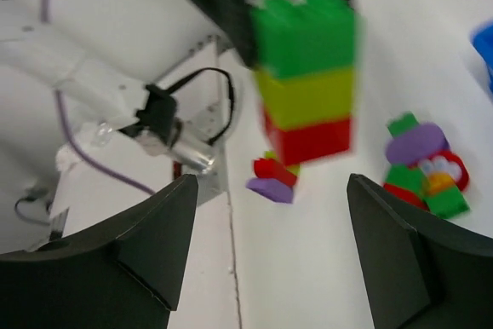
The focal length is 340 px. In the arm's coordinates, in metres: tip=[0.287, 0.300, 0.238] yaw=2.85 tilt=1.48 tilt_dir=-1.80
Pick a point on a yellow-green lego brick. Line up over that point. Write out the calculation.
Yellow-green lego brick: at (315, 98)
Spot straight below the gripper: (423, 279)
Offset right in the picture: about 0.037 m, ignoring height (the point only appears left of the landing spot because of the viewpoint)
Offset up in the picture: about 0.013 m
Picture right, in the arm's axes = (cos(yaw), sin(yaw)) = (cos(2.85), sin(2.85)) = (-0.958, 0.287)
Picture up, in the arm's axes = (-sin(yaw), cos(yaw)) = (-0.287, -0.958)
Move = offset right * picture right + offset up * picture up = 0.037 * (-0.958, 0.287) + 0.013 * (-0.287, -0.958) = (-0.039, -0.002) m
Target = tip + move = (0.287, 0.300) + (-0.039, -0.002) = (0.248, 0.298) m
Distance to move = sqrt((-0.039)^2 + (-0.002)^2) = 0.039 m
Lined up to begin with (within 0.02 m)? 0.039 >= 0.02, so no
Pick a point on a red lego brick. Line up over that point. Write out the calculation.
Red lego brick: at (266, 168)
Spot straight below the gripper: (423, 279)
Offset right in the picture: about -0.147 m
Offset up in the picture: about 0.142 m
Picture right, in the arm's axes = (cos(yaw), sin(yaw)) = (cos(2.85), sin(2.85)) = (-0.958, 0.287)
Picture up, in the arm's axes = (-sin(yaw), cos(yaw)) = (-0.287, -0.958)
Move = offset right * picture right + offset up * picture up = -0.147 * (-0.958, 0.287) + 0.142 * (-0.287, -0.958) = (0.100, -0.178) m
Target = tip + move = (0.287, 0.300) + (0.100, -0.178) = (0.387, 0.122) m
Distance to move = sqrt(0.100^2 + (-0.178)^2) = 0.204 m
Lined up to begin with (within 0.02 m)? 0.204 >= 0.02, so no
